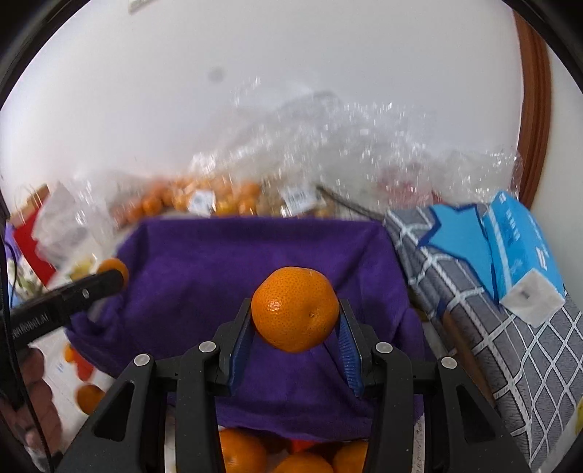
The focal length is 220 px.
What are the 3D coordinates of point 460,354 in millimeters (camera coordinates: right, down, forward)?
(132, 85, 128)

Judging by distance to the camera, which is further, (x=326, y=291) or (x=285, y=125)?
(x=285, y=125)

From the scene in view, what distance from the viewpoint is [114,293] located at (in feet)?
0.432

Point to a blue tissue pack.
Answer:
(521, 255)

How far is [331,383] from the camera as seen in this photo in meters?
0.140

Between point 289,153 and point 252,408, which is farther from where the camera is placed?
point 289,153

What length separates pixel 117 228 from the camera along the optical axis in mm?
299

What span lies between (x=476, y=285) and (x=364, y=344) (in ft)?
0.522

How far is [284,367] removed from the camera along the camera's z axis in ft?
0.505

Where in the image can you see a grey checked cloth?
(510, 345)

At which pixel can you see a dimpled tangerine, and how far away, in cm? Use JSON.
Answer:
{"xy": [294, 308], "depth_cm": 9.8}

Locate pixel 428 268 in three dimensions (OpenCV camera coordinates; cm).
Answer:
(11.4, 1.7, 16.8)

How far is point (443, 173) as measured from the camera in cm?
30.5

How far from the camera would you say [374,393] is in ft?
0.210

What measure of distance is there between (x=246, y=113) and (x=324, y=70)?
0.151 m

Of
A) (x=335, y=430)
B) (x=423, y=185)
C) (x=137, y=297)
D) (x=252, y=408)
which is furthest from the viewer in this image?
(x=423, y=185)

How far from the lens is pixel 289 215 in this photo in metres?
0.281

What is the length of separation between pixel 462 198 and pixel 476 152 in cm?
13.7

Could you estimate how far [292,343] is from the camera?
97 mm

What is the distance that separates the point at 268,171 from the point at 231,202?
78 millimetres
